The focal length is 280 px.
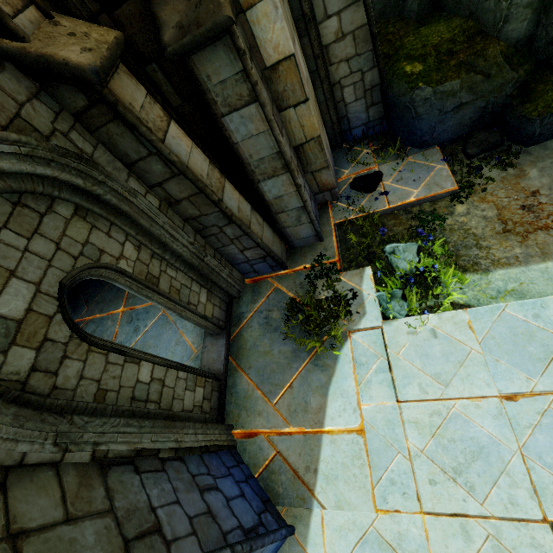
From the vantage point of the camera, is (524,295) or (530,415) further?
(524,295)

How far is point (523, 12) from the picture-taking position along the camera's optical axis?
4176 mm

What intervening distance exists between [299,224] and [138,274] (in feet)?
9.36

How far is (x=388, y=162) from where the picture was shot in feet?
18.8

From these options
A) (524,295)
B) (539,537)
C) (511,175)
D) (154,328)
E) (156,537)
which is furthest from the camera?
(154,328)

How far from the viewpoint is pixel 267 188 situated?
452cm

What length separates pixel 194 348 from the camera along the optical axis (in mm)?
5492

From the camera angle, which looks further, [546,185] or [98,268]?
[546,185]

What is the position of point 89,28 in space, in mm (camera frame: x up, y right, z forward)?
(2427, -1834, 2711)

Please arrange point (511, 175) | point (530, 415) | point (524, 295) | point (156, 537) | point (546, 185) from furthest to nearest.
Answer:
point (511, 175) → point (546, 185) → point (524, 295) → point (530, 415) → point (156, 537)

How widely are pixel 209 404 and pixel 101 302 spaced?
195 inches

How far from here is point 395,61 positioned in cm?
504

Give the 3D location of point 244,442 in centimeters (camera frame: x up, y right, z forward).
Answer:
(-257, -50, 428)

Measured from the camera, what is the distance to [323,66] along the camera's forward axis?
520 centimetres

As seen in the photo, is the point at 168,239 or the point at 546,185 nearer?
the point at 168,239

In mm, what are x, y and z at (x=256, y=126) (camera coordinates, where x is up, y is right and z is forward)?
(2018, -273, 3723)

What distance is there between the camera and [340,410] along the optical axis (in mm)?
3953

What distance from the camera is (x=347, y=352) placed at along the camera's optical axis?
4.28m

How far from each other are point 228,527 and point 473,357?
11.5 feet

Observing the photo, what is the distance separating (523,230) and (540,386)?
237 centimetres

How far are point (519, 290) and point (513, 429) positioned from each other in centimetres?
187

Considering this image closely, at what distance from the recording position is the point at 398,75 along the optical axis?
493 centimetres

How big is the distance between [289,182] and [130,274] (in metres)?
2.69
